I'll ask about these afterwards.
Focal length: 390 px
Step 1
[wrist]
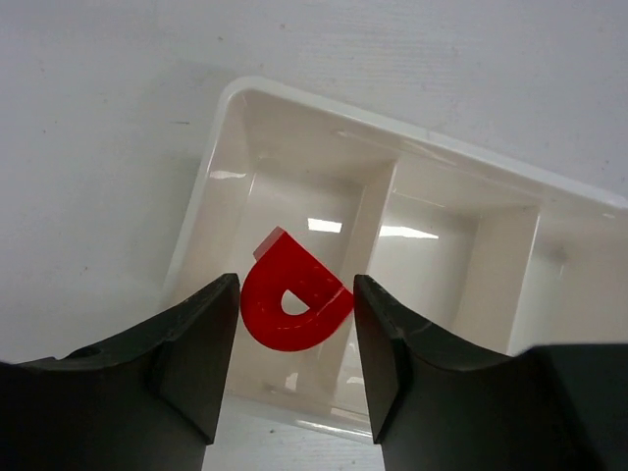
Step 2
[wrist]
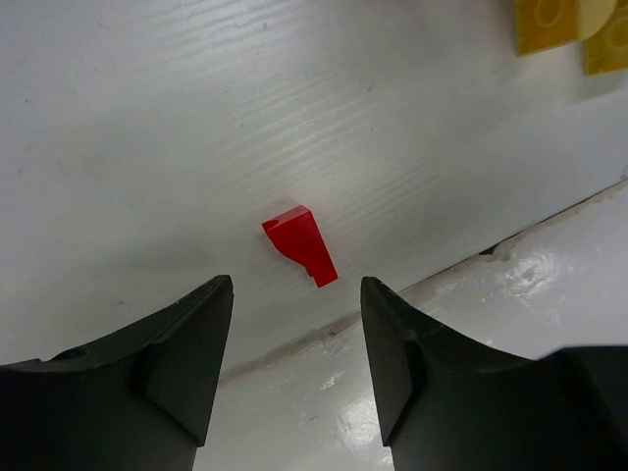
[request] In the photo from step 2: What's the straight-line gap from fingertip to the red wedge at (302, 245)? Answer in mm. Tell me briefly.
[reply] About 15 mm.
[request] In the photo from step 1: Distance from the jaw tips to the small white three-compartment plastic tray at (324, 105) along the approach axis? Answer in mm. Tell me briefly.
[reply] About 74 mm, forward only.
